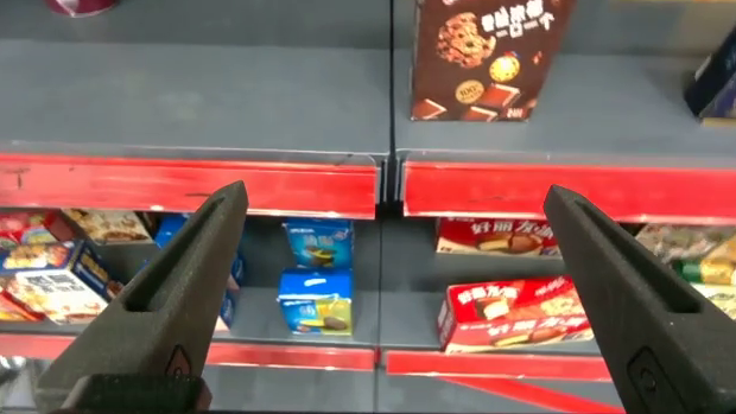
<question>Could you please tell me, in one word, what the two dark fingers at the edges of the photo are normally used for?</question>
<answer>Grasping</answer>
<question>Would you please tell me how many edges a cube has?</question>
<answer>A cube has twelve edges.</answer>
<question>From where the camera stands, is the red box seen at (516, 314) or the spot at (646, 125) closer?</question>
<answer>I'd say the spot at (646, 125).</answer>
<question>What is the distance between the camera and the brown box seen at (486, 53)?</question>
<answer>Its depth is about 23.4 cm.</answer>
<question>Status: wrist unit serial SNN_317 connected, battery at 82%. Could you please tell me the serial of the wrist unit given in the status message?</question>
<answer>The wrist unit serial is SNN_317.</answer>
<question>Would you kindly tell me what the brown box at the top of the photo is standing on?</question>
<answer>The brown box is standing on the grey upper shelf.</answer>
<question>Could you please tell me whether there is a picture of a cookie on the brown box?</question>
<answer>Yes, there is a picture of a cookie on the brown box.</answer>
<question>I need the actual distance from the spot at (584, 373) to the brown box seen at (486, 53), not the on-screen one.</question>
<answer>51.1 cm or so.</answer>
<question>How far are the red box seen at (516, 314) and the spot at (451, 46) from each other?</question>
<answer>Just about 35.4 cm.</answer>
